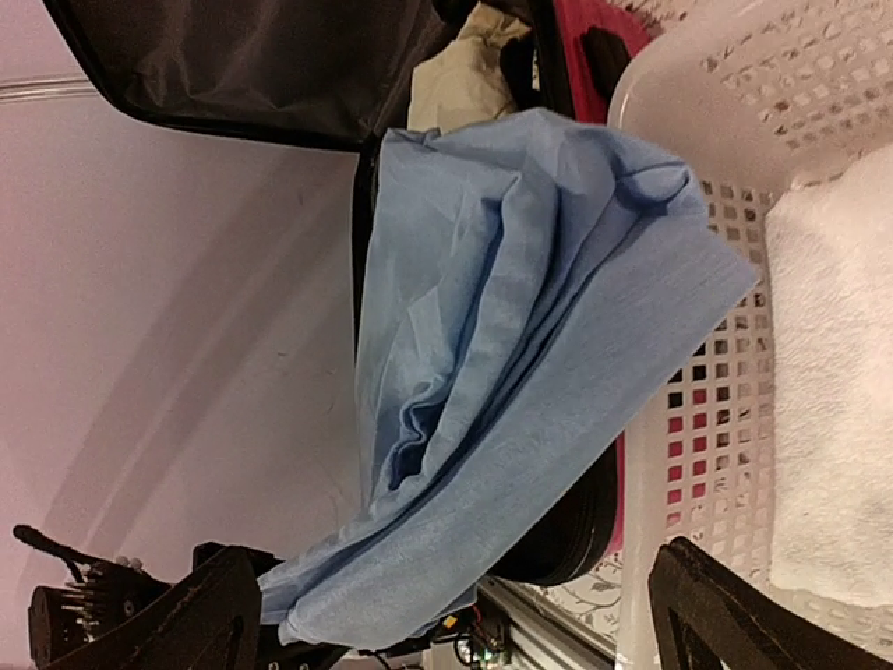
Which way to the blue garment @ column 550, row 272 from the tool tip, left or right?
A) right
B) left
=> A
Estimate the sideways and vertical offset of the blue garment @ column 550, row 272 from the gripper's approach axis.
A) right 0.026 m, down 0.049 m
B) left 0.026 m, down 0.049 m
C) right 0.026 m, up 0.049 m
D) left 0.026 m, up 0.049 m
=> C
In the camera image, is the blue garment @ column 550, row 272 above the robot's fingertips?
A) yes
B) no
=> A
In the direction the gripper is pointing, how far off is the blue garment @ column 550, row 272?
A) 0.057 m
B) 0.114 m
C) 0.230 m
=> A
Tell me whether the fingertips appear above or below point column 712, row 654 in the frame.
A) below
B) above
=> B
